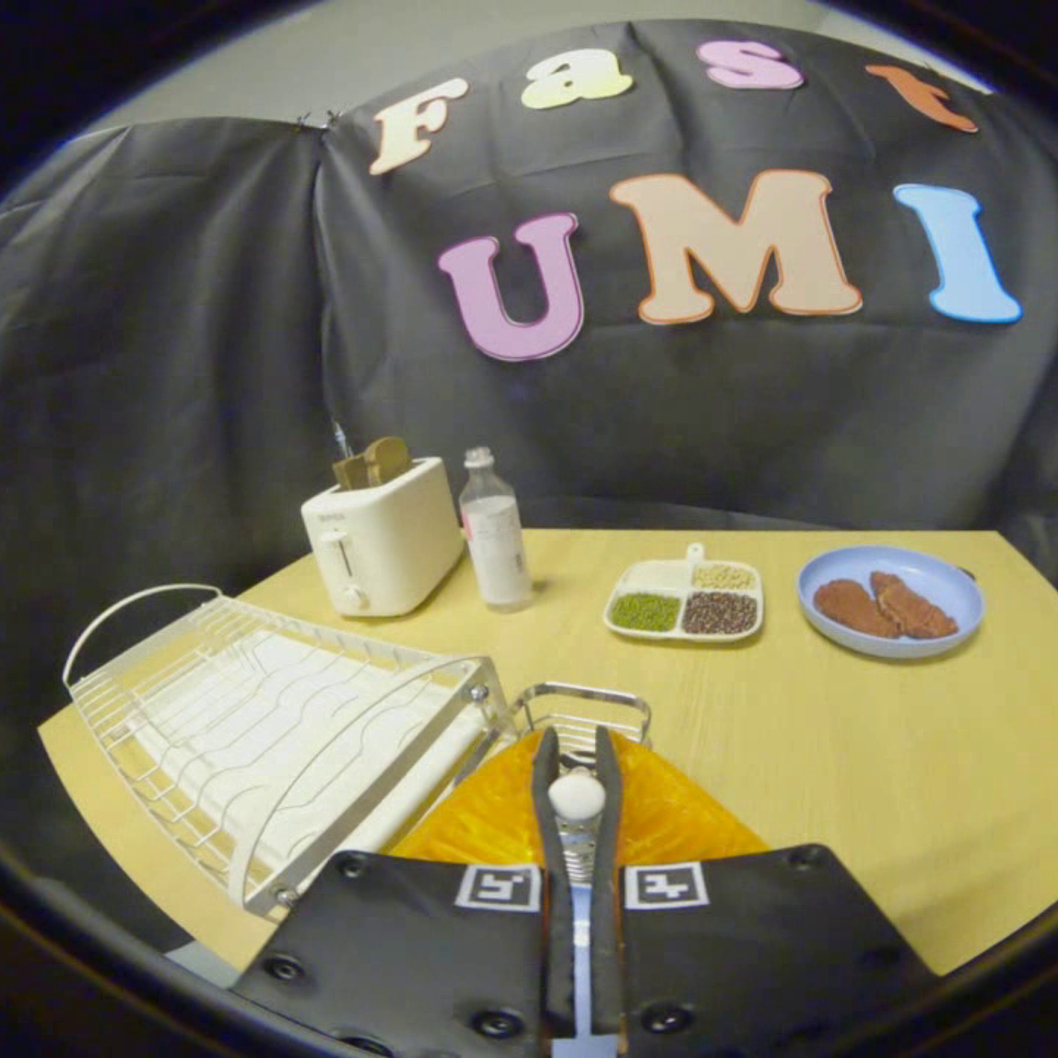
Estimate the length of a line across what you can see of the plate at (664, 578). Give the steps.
True size ≈ 16.3 cm
Edge pixels: (612, 592), (761, 592)
Size in the image = 761 − 612 = 149 px
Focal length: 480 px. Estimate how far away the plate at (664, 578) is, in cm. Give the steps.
Depth = focal length × true size / size in the image = 480 × 16.3 / 149 = 52.5 cm
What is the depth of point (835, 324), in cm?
58.5
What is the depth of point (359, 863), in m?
0.062
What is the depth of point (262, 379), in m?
0.846
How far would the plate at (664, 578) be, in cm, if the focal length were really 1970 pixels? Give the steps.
Depth = focal length × true size / size in the image = 1970 × 16.3 / 149 = 215.5 cm
